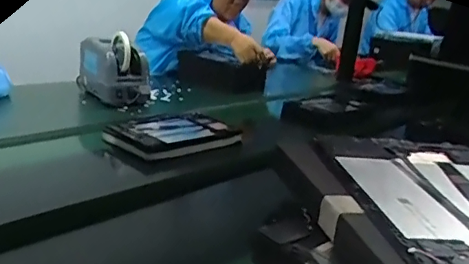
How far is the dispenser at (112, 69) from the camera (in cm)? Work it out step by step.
Edge pixels: (117, 31), (118, 107)
True span ≈ 19.5 cm
Apparent span = √((118 − 117)² + (107 − 31)²) = 76 px
Focal length ≈ 500 px
Distance from the camera = focal length × true span / apparent span = 500 × 19.5 / 76 = 128.3 cm
